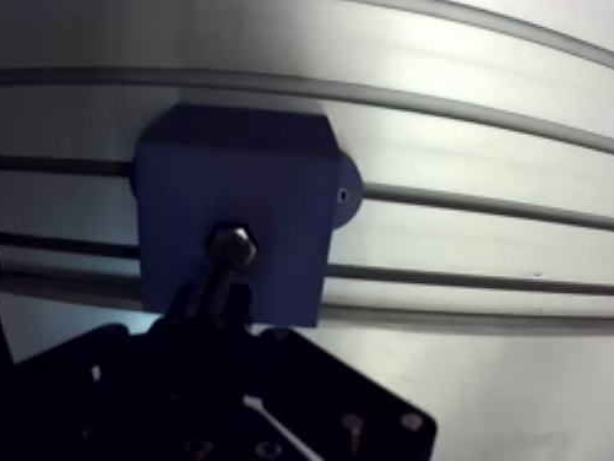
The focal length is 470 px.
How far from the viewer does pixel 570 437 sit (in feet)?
1.121

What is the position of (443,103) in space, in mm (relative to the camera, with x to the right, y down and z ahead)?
(71, -66, 231)

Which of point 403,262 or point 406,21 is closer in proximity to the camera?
point 406,21

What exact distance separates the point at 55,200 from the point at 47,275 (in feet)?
0.177

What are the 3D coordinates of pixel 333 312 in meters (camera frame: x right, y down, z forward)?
(0.016, 0.049, 0.278)

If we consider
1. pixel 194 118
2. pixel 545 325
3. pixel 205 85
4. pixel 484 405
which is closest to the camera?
pixel 194 118

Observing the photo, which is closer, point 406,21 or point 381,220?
point 406,21

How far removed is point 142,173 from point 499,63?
17.9 centimetres

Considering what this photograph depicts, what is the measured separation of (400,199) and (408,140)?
0.114 feet

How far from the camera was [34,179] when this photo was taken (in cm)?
23.3

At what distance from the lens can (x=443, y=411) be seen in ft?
1.024

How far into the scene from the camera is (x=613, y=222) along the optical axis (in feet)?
0.871

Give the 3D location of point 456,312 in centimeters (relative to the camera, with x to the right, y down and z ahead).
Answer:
(9.5, 5.1, 28.5)

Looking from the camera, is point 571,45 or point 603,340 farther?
point 603,340

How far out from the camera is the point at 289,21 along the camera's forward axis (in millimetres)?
205

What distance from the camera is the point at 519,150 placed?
23.7 centimetres

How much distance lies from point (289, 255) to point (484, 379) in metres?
0.200

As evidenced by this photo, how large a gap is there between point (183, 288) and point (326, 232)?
0.057 m

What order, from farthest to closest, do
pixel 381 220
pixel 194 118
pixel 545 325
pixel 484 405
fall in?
1. pixel 484 405
2. pixel 545 325
3. pixel 381 220
4. pixel 194 118

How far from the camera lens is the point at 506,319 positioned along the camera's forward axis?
28.7 cm

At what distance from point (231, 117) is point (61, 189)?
0.111 metres

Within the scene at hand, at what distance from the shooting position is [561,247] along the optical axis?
0.266 metres

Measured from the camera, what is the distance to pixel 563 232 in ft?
0.856
